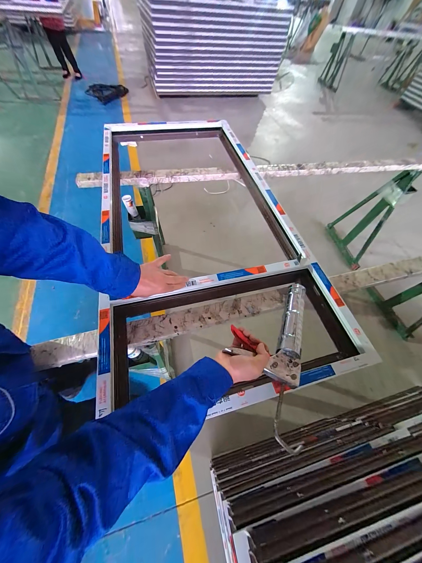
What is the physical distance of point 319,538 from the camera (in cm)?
33.0

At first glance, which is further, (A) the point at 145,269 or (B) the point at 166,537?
(B) the point at 166,537

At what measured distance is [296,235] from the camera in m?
0.689

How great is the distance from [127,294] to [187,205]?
182.4 cm

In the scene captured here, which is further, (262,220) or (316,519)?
(262,220)

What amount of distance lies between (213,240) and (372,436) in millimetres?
1670

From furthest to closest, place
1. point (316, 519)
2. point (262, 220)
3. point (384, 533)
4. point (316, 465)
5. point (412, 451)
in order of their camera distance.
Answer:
1. point (262, 220)
2. point (316, 465)
3. point (412, 451)
4. point (316, 519)
5. point (384, 533)

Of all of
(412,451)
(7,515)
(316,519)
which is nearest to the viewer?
(7,515)

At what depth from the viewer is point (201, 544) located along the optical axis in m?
1.099

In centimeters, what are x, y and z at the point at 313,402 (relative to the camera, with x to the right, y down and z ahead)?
(64.9, 76.5, 123.1)

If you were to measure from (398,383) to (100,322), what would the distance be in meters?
1.780

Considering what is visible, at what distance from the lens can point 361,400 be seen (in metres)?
1.191

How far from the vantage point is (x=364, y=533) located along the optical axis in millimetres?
314

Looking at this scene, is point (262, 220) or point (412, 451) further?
point (262, 220)

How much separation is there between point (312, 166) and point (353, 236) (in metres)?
1.030

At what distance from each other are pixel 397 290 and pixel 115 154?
6.856ft

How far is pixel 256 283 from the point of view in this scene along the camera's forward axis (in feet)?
2.072

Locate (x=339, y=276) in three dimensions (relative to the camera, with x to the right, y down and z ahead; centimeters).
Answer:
(45.6, -1.6, 68.9)

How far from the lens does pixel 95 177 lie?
2.939 feet

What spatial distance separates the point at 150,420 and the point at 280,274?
0.523 metres

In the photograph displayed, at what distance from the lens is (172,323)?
1.844 ft

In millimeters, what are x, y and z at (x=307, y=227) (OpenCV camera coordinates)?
(1023, -567, 2052)

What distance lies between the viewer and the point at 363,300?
1.601m
